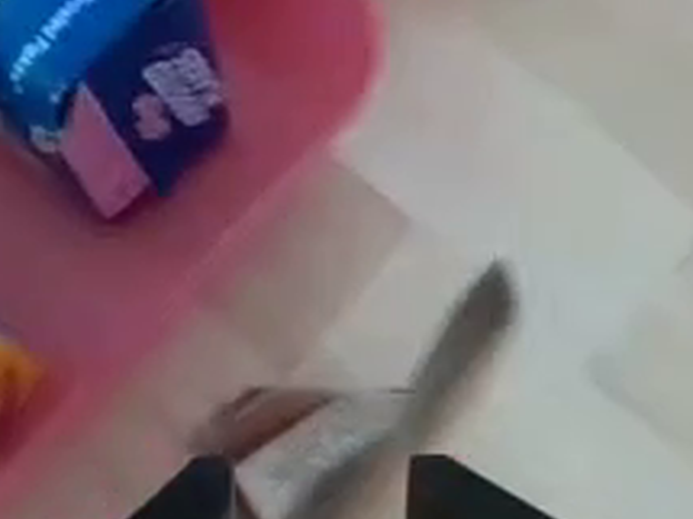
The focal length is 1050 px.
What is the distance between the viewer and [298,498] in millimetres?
231

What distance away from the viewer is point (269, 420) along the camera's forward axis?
0.236 meters

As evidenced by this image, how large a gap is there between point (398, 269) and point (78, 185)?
79mm

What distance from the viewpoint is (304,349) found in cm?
24.0

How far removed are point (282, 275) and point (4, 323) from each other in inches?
2.59

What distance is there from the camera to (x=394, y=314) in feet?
0.796

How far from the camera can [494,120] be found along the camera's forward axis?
0.252 meters

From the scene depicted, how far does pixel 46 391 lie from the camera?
23.1cm

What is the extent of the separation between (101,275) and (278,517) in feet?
0.226

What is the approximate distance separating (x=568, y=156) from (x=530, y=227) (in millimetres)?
19

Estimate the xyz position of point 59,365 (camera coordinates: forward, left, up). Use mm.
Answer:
(233, 67, -25)

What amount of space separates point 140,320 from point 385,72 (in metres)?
0.083

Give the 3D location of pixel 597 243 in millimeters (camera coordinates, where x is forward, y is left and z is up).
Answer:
(248, -56, 3)

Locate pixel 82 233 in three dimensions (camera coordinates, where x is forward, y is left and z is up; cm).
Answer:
(23.9, 6.3, 0.6)

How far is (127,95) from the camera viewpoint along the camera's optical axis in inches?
7.41

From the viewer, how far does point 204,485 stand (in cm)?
9.4

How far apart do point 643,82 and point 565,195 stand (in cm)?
3.3

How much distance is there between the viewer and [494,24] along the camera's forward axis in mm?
257
